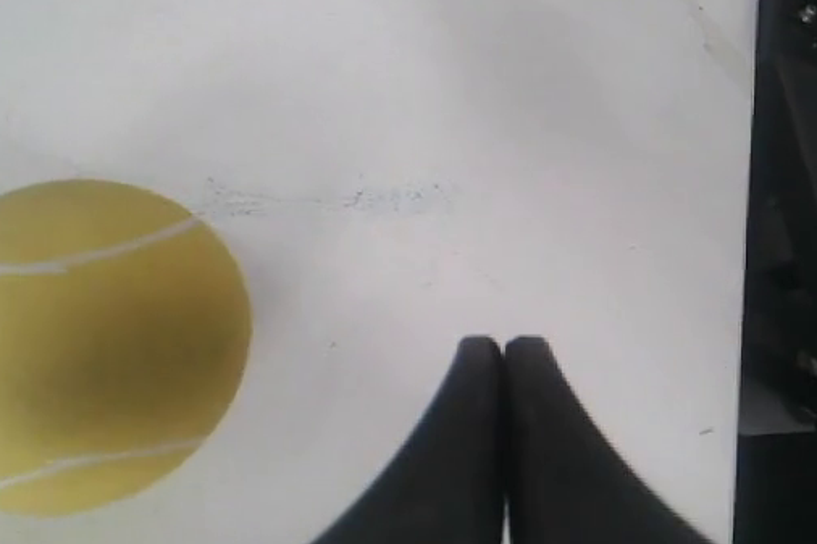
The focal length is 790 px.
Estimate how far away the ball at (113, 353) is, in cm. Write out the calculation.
Actual span ~ 5.3 cm
Endpoints: (113, 183), (113, 499)
Apparent span = 499 - 183 = 316 px
Distance from the camera = focal length * actual span / apparent span = 790 * 5.3 / 316 = 13.2 cm
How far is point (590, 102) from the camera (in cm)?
29.4
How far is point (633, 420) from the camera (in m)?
0.227
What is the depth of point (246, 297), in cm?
15.1
